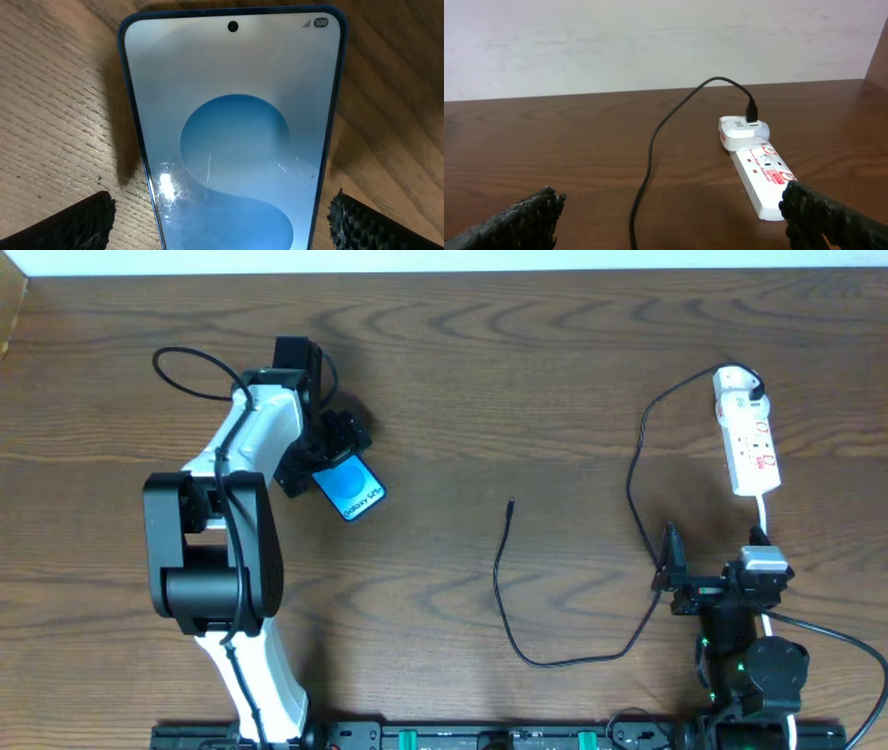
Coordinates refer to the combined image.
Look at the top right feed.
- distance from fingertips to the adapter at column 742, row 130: 264 millimeters.
